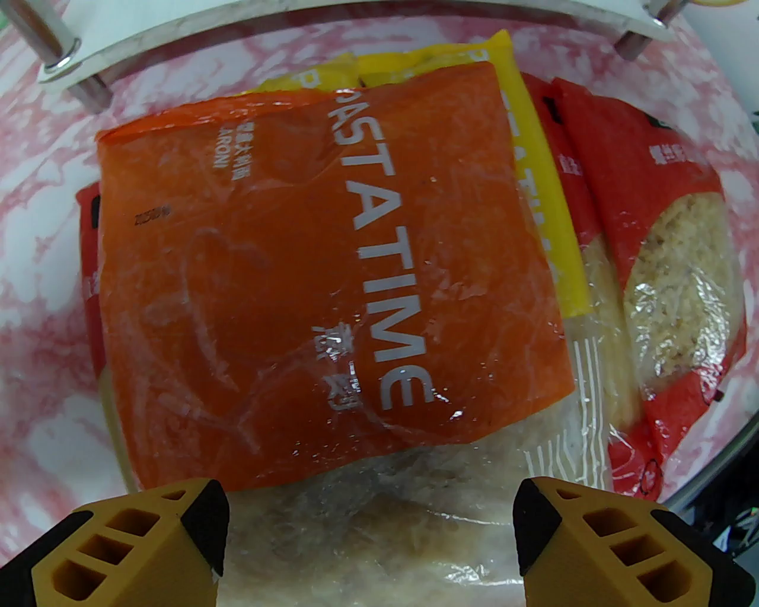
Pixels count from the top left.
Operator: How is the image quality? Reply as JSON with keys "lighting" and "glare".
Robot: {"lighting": "dim", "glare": "some reflections on the plastic"}
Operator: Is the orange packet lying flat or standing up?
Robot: The orange packet is lying flat on top of other packets.
Operator: What is the forward (approach-axis) distance from the jaw tips to the spot located at (x=535, y=178)? Reply in plain English.
Robot: Around 105 millimetres forward.
Operator: How far must the end effector travel sideways and vertically to aim directly at the spot located at (x=535, y=178)? Reply in plain English.
Robot: 84 millimetres right and 60 millimetres up, roughly.
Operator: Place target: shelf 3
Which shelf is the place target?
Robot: Shelf 3
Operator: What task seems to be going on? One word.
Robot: Grasping
